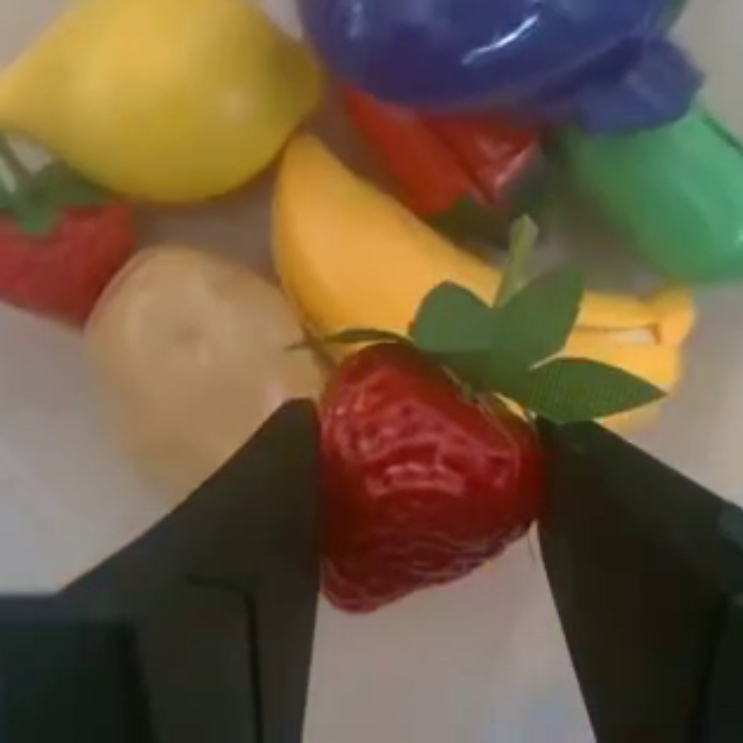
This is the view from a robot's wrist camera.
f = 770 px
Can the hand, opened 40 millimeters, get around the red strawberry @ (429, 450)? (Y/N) Y
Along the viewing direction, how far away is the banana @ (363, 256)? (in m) It's roughly 0.149 meters from the lens.
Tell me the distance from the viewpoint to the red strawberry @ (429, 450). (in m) It's 0.092 meters away.
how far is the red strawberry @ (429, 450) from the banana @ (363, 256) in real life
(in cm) Approximately 6.3 centimeters.
